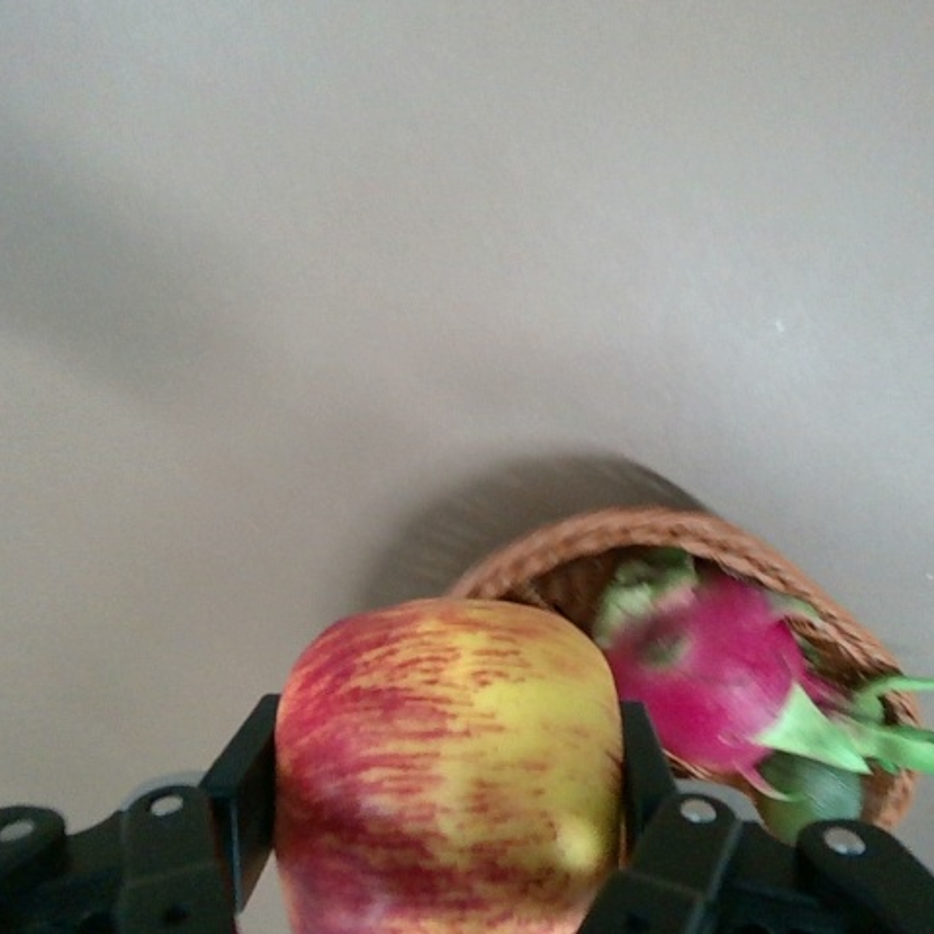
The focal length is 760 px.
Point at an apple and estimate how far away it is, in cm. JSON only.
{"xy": [448, 740], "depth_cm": 11.4}
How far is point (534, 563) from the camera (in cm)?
37.6
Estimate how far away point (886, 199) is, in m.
0.40
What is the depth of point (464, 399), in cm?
41.1
